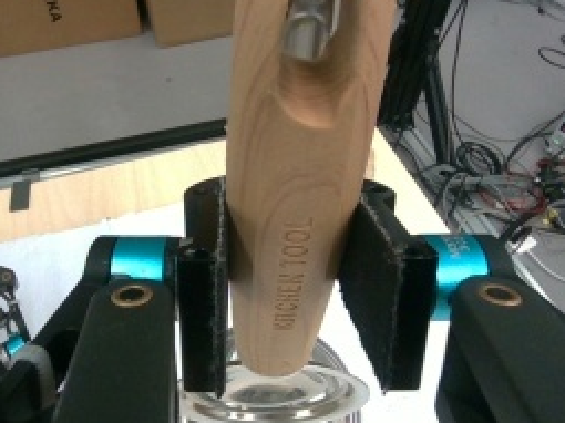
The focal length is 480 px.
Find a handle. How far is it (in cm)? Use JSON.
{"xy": [304, 102], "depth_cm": 7.8}
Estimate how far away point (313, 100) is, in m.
0.078
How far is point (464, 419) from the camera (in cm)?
7.0
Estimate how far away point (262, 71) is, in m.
0.076
